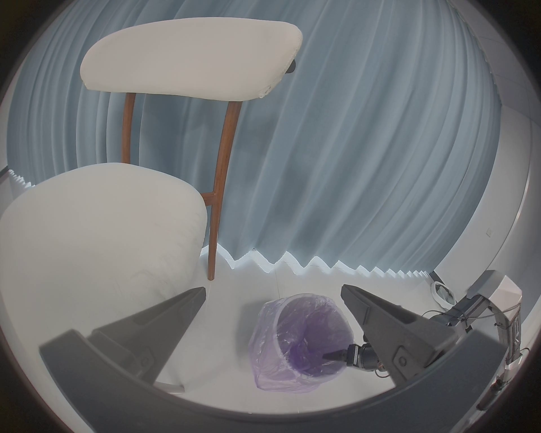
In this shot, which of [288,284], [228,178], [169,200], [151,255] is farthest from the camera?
[288,284]

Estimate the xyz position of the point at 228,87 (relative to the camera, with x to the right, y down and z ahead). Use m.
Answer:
(-0.069, -0.210, 0.181)

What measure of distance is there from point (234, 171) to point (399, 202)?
0.855m

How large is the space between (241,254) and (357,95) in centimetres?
83.3

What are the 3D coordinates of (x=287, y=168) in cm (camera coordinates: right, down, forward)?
(6.3, -18.6, 54.5)

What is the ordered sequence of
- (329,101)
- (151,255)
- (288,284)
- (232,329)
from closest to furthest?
(151,255)
(329,101)
(232,329)
(288,284)

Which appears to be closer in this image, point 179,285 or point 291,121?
point 179,285

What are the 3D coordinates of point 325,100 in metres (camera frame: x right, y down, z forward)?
(0.178, -0.385, 0.381)

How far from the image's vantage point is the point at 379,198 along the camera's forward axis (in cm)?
59.9

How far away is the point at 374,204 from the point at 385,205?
0.141 m

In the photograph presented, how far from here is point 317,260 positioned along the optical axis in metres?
0.890

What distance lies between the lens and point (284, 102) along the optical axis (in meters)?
0.346

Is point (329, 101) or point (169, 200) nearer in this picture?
point (169, 200)

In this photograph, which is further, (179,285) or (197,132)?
(197,132)

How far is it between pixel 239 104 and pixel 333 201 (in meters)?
0.517

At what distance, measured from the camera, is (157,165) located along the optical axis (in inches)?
16.50

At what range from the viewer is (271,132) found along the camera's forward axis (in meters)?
0.396

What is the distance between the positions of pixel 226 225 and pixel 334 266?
75.0 cm

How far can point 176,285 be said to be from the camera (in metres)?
0.114

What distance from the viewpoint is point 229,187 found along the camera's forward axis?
1.871ft

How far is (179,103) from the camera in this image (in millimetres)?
352

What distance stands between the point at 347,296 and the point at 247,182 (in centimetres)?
47.6

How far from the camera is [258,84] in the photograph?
0.162 metres
